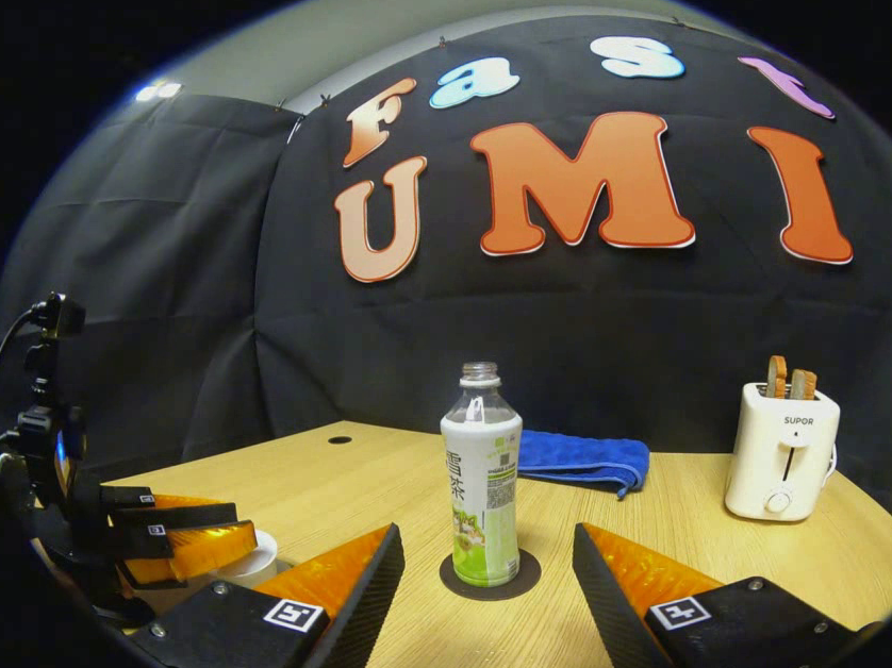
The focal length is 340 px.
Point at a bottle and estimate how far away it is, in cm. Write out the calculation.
Pixel: (481, 477)
Edge pixels: (448, 474), (516, 474)
Size in the image = 516 - 448 = 68 px
Actual size ≈ 4.6 cm
Distance = focal length · actual size / size in the image = 340 · 4.6 / 68 = 23.0 cm
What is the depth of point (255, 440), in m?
0.82
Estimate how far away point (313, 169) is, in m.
0.70
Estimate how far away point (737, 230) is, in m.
0.35
